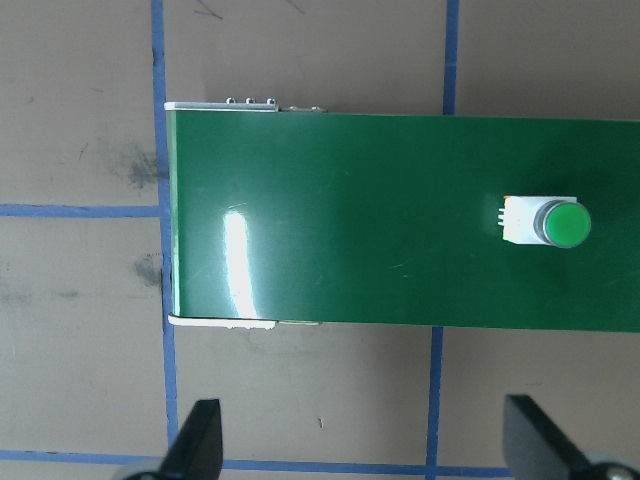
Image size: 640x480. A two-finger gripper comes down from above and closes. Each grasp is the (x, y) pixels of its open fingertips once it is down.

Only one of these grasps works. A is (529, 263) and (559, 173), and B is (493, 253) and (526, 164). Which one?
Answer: A

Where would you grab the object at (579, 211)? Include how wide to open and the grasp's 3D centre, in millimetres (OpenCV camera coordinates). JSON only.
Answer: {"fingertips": [[537, 267], [548, 170]], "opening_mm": 62, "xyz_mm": [138, -11, 294]}

